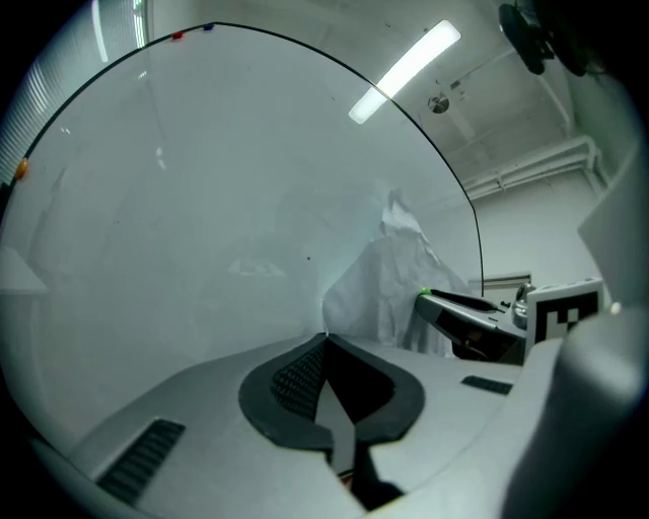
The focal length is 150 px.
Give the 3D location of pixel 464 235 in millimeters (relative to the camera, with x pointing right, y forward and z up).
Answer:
(420, 363, 71)

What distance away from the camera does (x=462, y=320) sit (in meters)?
0.108

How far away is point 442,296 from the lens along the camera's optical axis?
0.547ft

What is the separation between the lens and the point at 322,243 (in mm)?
124

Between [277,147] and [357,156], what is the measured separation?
0.098 metres

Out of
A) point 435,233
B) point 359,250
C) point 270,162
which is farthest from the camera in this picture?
point 435,233

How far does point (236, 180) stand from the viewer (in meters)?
0.097

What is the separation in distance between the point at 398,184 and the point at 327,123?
12.7 cm

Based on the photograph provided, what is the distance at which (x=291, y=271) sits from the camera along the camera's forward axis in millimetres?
109

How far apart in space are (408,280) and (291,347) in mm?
143

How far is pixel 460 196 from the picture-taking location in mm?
431

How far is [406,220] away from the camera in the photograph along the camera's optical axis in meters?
0.177

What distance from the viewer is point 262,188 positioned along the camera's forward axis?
0.346 feet

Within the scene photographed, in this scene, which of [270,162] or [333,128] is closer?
[270,162]

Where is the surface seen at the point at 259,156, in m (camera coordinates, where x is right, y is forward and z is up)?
(-0.054, 0.107, 0.085)

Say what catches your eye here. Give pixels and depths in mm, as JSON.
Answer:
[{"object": "big whiteboard", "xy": [203, 182], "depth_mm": 85}]

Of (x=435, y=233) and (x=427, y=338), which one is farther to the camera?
(x=435, y=233)

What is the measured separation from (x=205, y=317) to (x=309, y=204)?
0.113 meters
